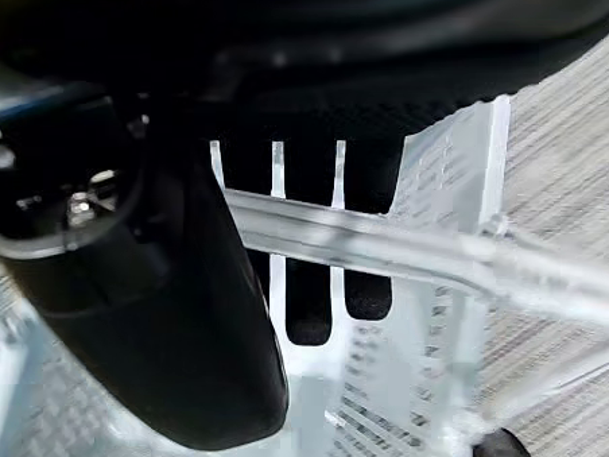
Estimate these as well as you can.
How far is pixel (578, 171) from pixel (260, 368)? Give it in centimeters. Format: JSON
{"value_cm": 71.2}

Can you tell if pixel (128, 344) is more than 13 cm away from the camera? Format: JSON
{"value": false}

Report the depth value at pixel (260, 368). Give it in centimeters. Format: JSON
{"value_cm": 8.1}

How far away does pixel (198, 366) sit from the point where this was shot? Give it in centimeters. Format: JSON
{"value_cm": 6.8}

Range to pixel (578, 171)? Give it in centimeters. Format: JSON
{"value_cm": 64.6}

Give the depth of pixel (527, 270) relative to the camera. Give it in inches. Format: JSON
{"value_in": 4.6}

